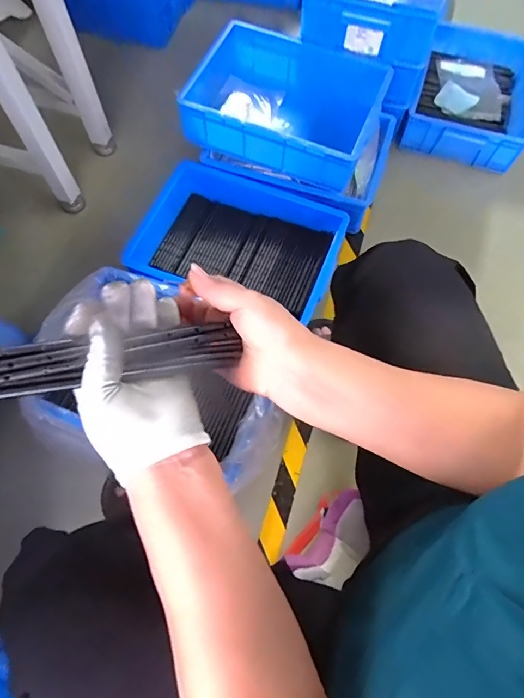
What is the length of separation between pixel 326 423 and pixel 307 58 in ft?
3.38

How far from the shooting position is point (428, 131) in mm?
1090

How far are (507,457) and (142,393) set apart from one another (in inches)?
10.66

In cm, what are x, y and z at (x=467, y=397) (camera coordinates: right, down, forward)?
(16.5, 3.9, 34.1)

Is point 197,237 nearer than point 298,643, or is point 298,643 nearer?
point 298,643

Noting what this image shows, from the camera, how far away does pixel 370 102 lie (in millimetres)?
1027

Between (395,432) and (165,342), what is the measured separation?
0.19 metres

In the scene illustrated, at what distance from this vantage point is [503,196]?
48.39 inches

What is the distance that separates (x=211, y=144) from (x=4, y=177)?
510 millimetres

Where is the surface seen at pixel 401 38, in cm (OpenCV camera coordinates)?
(31.0, -69.2, 95.0)

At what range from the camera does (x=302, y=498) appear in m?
0.80

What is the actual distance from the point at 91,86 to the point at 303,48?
50.8 centimetres

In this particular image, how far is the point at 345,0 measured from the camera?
0.93 metres

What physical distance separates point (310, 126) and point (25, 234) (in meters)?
0.77

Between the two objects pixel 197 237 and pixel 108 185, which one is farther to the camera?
pixel 108 185

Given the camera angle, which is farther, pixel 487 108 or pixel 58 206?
pixel 487 108

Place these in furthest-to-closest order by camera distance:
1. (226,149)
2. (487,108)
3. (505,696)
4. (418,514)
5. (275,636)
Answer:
(487,108) → (226,149) → (418,514) → (275,636) → (505,696)

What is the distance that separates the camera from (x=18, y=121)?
806mm

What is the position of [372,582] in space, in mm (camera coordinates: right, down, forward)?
(103, 216, 395)

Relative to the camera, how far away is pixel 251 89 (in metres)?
1.06

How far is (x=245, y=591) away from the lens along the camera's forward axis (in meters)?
0.28

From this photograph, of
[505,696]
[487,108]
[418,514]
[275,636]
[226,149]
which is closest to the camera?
[505,696]

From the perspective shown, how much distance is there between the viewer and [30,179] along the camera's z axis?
3.398 ft
